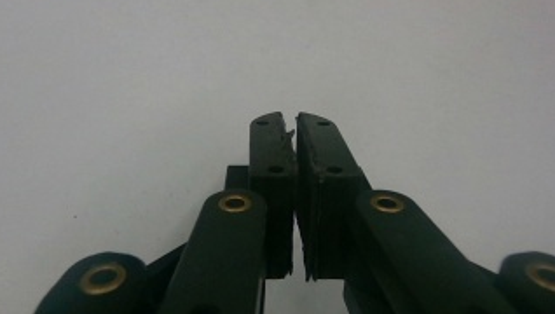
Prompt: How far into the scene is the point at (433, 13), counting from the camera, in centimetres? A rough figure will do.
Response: 19 centimetres

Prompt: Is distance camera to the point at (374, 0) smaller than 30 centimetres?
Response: Yep

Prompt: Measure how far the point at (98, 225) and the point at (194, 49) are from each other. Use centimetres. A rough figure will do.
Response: 9 centimetres

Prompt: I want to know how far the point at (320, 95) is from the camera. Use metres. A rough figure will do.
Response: 0.16 metres

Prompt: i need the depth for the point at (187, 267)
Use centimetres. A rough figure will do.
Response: 6 centimetres

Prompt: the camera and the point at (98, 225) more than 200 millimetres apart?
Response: Nope

